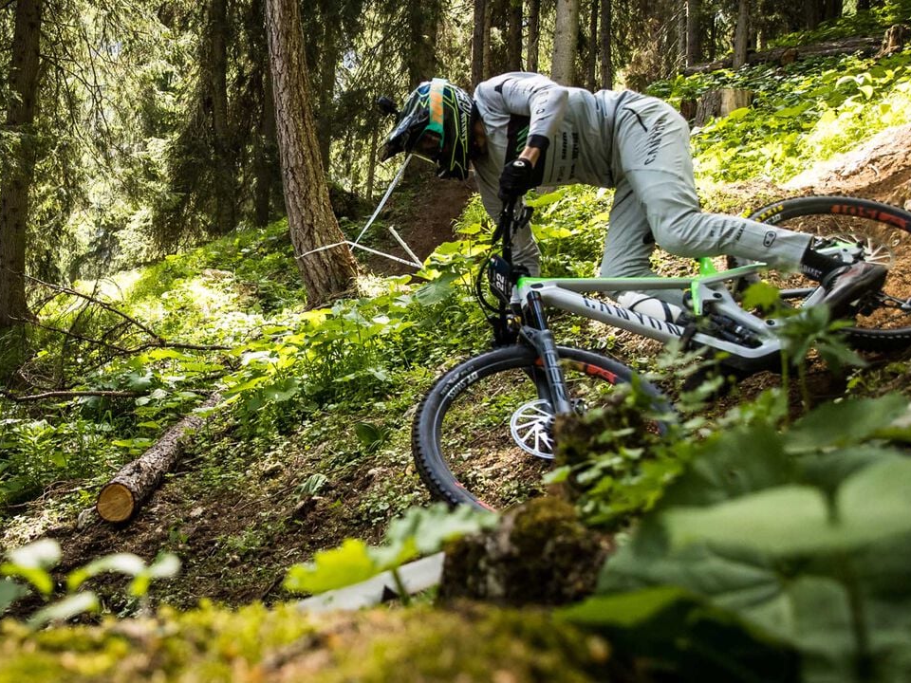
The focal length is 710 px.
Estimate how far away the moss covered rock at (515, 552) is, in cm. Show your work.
Edges: (446, 550), (612, 550)
True size ≈ 35.4 cm
Size in pixels = 612 − 446 = 166 px
Distance from the camera = focal length × true size ÷ size in pixels = 710 × 35.4 ÷ 166 = 151.4 cm
